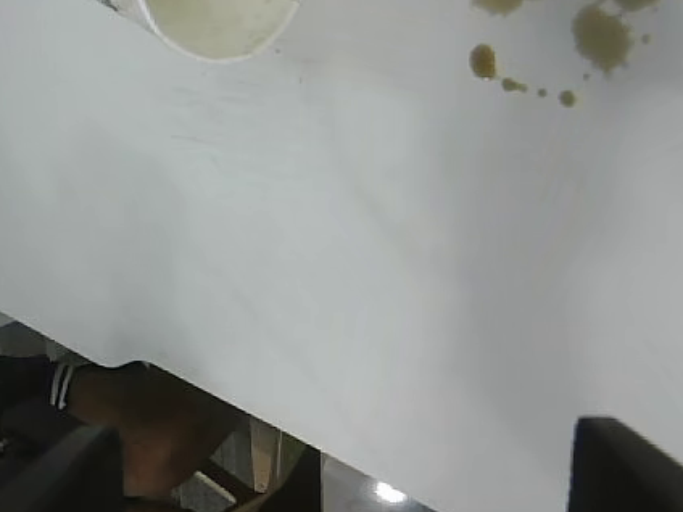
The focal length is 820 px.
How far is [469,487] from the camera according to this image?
376 mm

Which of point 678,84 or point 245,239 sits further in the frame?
point 245,239

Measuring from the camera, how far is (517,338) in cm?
34.1

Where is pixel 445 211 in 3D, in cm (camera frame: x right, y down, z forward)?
(4.3, -1.8, 34.5)

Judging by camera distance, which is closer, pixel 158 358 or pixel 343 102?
pixel 343 102

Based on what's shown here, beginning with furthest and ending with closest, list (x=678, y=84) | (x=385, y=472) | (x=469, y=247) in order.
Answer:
(x=385, y=472) > (x=469, y=247) > (x=678, y=84)

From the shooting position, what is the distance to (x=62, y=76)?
466 millimetres

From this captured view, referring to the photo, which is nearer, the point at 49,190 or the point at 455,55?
the point at 455,55

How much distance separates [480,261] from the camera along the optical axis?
34.2cm

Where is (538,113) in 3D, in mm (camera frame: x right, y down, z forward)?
(73, -53, 310)

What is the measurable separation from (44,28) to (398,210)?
24.3 cm

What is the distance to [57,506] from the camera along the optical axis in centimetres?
9.5

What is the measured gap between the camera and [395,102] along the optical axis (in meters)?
0.344

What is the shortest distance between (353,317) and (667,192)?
15.5cm

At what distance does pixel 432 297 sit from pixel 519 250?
4.8cm

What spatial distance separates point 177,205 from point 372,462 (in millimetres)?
168

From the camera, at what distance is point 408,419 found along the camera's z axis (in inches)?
15.22

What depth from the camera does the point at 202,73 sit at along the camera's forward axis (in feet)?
1.321

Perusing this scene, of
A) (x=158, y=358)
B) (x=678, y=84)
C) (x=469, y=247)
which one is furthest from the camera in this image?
(x=158, y=358)

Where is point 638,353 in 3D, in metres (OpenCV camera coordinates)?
(0.112, 0.037, 0.313)

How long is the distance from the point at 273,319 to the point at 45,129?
18.7 cm

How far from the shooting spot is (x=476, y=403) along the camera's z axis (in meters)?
0.362

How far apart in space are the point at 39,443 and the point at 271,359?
0.721 feet
